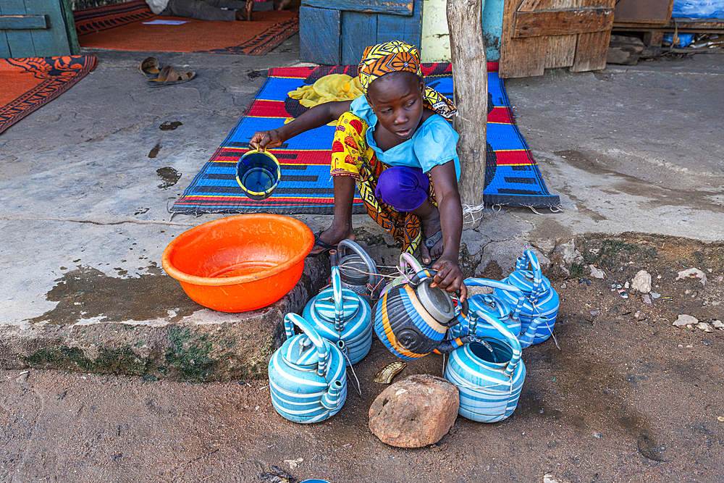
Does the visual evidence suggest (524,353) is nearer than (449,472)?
No

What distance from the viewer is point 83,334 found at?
172 cm

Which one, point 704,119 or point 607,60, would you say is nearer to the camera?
point 704,119

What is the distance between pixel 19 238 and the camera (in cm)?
226

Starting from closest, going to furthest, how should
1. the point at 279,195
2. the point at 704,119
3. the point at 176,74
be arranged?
1. the point at 279,195
2. the point at 704,119
3. the point at 176,74

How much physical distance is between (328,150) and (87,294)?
172cm

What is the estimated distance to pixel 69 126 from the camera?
11.8 ft

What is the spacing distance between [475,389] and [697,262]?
4.46 feet

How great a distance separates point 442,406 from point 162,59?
4.77 metres

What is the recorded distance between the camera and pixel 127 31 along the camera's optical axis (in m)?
6.35

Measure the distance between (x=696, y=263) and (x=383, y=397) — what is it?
5.26 ft

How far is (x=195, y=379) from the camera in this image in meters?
1.79

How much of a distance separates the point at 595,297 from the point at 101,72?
4689 mm

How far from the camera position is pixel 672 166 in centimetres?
296

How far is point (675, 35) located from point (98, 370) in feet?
19.1

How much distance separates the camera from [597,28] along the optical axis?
4438 millimetres

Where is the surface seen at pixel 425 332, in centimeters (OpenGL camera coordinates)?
(19, -28, -152)

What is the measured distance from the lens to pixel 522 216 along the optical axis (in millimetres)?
2461

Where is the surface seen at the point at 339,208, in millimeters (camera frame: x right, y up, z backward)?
(-95, 138, -2082)

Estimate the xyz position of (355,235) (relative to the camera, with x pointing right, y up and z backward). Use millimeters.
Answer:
(-31, 26, -2289)

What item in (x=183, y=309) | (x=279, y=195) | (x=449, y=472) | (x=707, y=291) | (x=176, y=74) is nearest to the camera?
(x=449, y=472)

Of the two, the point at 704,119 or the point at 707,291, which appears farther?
the point at 704,119

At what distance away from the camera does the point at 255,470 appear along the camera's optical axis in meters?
1.48
